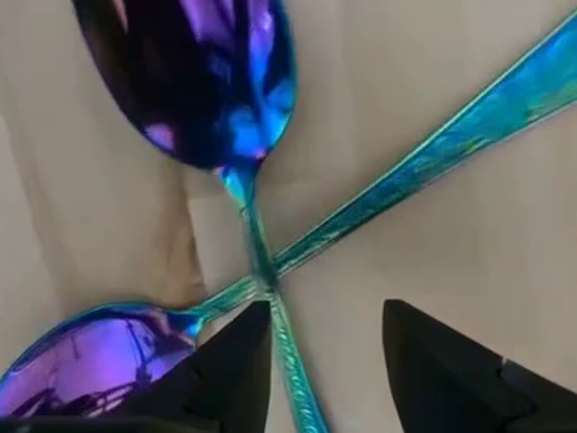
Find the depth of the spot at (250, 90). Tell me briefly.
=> Looking through the camera, the spot at (250, 90) is about 11.0cm away.
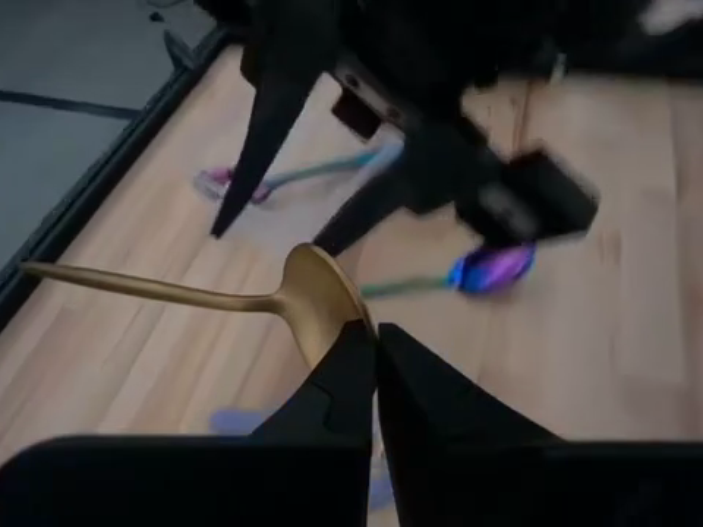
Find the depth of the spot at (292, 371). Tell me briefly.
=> Looking through the camera, the spot at (292, 371) is about 35.3cm away.
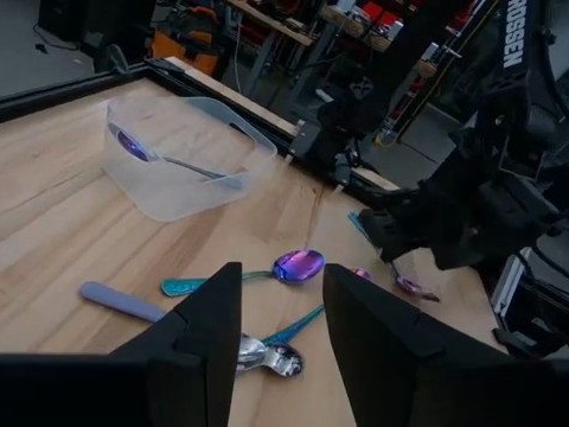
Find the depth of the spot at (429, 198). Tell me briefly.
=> Looking through the camera, the spot at (429, 198) is about 49.9cm away.
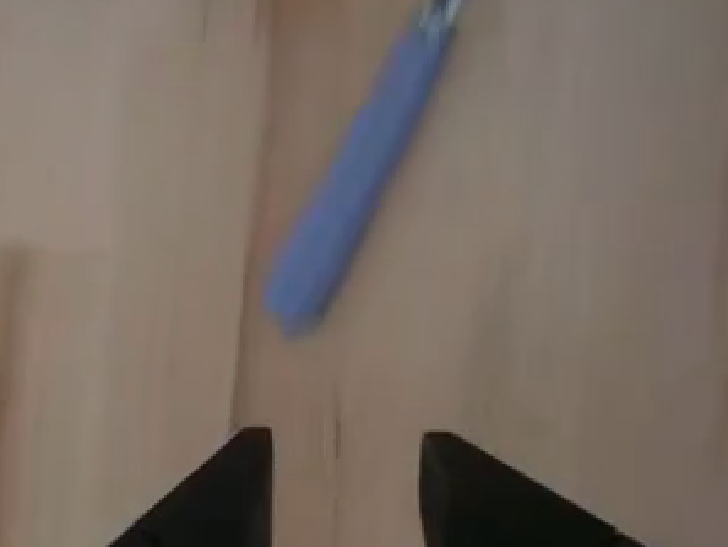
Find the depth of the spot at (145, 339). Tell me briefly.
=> Looking through the camera, the spot at (145, 339) is about 23.6cm away.
